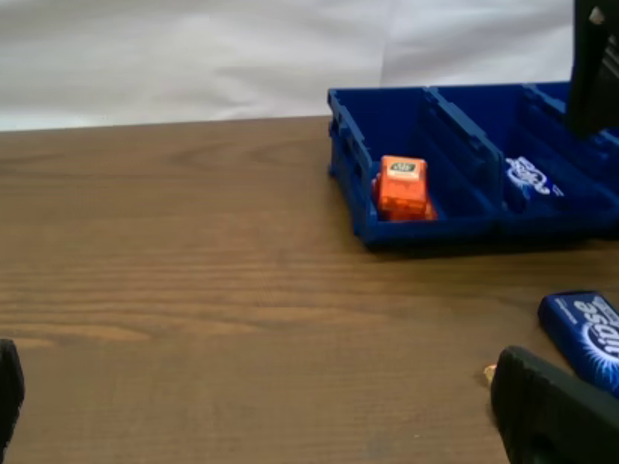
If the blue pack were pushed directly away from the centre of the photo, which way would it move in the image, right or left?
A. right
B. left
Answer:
A.
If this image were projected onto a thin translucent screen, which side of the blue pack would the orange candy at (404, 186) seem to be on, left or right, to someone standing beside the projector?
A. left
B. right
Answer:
A.
